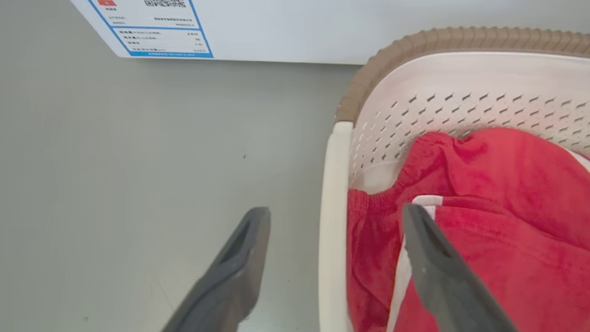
Report the depth value at the point at (135,134).
Answer: 31.6 cm
Report the depth value at the point at (46,301).
Answer: 27.6 cm
Calculate the distance from the point at (271,164) to the point at (23,142).
Answer: 21.4 cm
Tell me the distance between the camera and the point at (281,139).
Answer: 29.6 cm
Can you tell how far the point at (271,164) is from the camera?
Answer: 29.5 cm
Farther one, the point at (23,142) or the point at (62,324)?
Answer: The point at (23,142)
